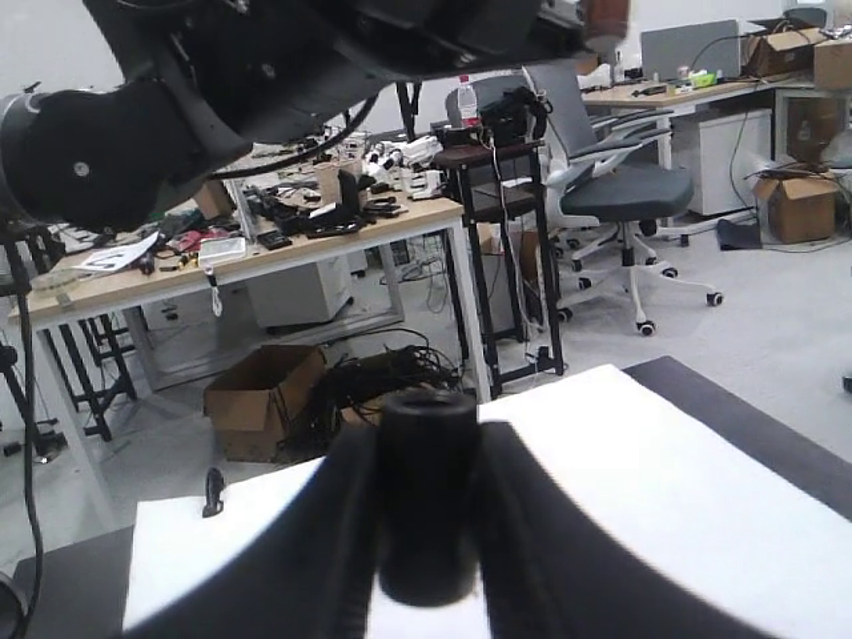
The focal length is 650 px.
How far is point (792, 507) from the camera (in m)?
0.563
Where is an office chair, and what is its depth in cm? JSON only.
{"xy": [627, 200], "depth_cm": 252.7}
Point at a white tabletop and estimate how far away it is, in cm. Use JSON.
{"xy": [691, 465], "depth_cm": 64.0}
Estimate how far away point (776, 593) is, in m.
0.485
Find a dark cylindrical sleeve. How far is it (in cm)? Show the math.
Position in the image: (426, 533)
Edges: (427, 389), (427, 607)
Size in pixels = 607 - 389 = 218 px
Physical size ≈ 3.4 cm
Depth = focal length * physical size / size in pixels = 650 * 3.4 / 218 = 10.1 cm
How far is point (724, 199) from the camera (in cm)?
353.1
